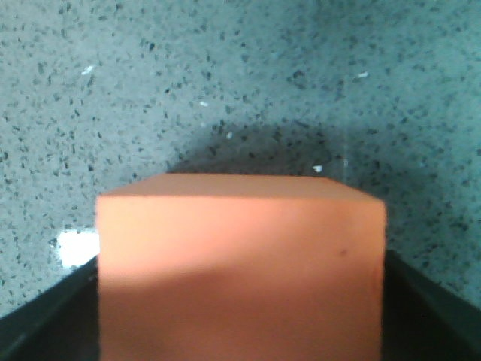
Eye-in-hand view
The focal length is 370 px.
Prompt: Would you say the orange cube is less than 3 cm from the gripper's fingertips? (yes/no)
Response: No.

